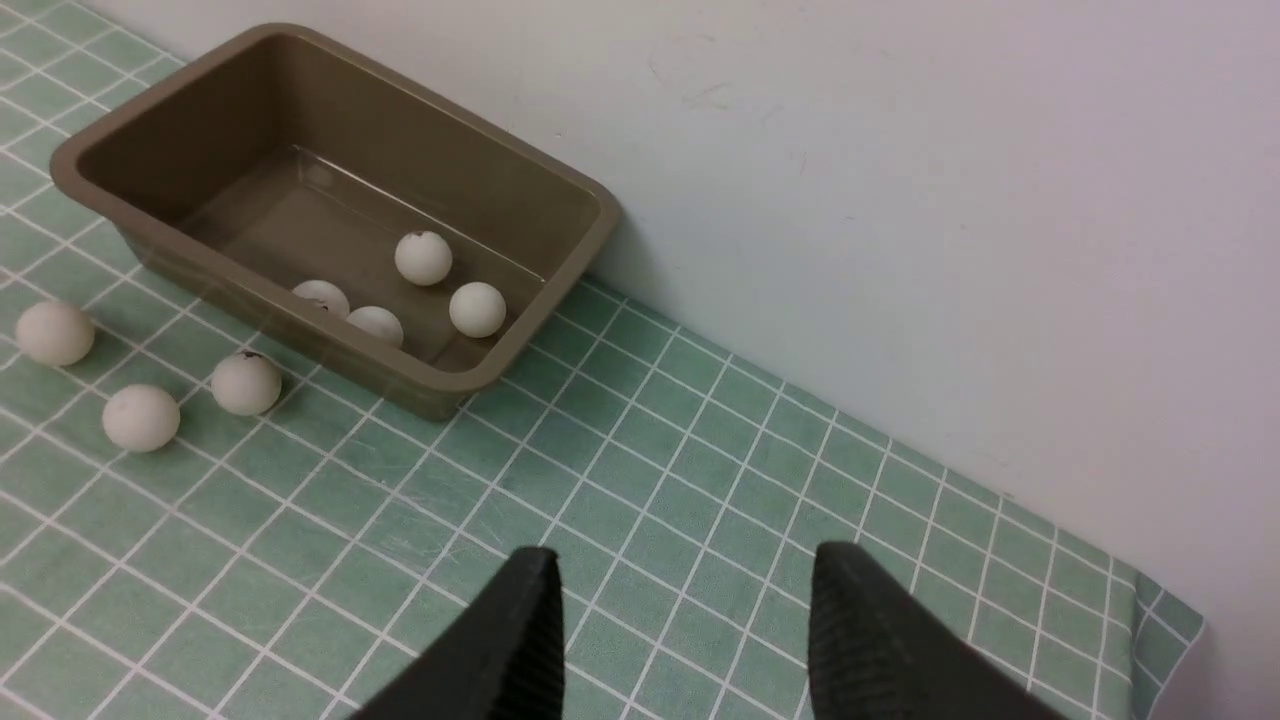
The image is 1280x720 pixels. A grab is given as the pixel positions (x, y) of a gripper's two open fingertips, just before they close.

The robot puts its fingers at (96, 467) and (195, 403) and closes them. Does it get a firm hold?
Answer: Yes

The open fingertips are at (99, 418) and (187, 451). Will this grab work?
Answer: Yes

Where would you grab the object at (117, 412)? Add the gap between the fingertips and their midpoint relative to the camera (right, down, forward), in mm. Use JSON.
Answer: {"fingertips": [[88, 446], [201, 421]], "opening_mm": 60, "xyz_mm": [-305, 34, 542]}

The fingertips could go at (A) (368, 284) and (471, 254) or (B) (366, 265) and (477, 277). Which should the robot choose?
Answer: B

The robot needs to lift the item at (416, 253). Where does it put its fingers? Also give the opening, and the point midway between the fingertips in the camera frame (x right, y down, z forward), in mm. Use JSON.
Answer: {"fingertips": [[381, 263], [463, 275]], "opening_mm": 60, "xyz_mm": [-177, -80, 681]}

